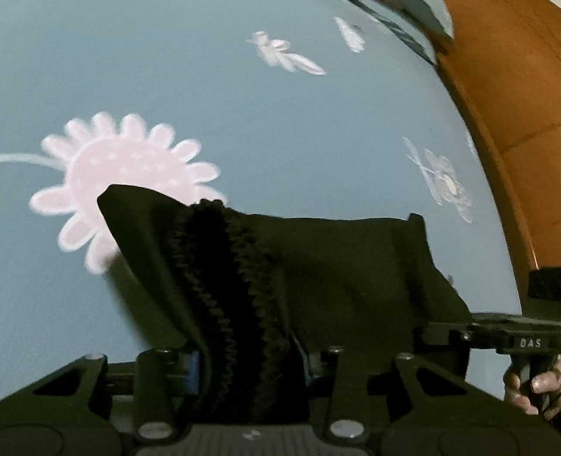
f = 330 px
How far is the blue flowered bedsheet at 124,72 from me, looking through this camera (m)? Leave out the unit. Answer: 0.218
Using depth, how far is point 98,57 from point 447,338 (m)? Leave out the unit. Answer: 0.372
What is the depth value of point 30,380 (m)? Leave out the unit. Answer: 0.111
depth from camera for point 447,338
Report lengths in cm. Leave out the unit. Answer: 23.4
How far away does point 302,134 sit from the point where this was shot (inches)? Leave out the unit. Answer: 12.5
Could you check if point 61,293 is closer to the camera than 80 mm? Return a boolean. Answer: false
